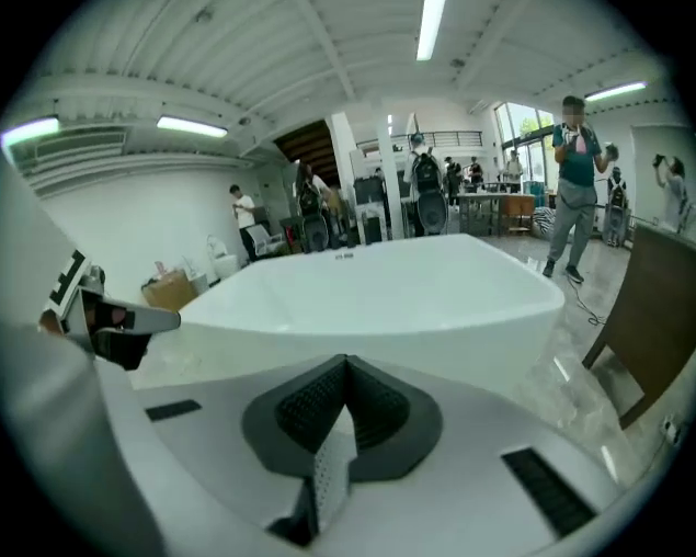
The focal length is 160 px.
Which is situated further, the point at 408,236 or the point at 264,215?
the point at 264,215

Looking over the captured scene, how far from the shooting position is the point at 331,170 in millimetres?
4034

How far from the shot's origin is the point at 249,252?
312.4 centimetres

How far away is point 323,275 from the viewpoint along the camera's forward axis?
0.99m

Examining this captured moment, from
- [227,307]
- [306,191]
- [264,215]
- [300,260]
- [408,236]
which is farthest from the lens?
[264,215]

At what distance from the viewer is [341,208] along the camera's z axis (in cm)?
327.4

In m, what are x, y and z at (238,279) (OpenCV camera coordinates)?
(-0.706, 0.006, 0.954)

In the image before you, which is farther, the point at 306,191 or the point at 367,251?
the point at 306,191

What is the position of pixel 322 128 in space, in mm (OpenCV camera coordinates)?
(-544, -3251, 2835)

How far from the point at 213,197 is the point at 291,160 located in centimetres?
210.0

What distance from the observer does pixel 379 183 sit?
9.220 feet

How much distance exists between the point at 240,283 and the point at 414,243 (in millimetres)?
1081

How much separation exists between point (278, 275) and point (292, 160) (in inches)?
158.18

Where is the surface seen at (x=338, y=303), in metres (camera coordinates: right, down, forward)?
(-0.060, 0.151, 1.004)

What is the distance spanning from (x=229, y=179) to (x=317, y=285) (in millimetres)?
4300

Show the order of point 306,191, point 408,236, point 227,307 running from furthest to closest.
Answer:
1. point 408,236
2. point 306,191
3. point 227,307

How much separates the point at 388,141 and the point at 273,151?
297.6 centimetres

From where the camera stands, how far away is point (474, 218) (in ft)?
8.38

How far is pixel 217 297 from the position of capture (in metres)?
0.78

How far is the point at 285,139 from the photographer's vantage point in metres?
2.98

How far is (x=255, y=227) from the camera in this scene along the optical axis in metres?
2.92

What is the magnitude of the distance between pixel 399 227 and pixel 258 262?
8.179 feet

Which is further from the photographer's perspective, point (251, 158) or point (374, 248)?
point (251, 158)
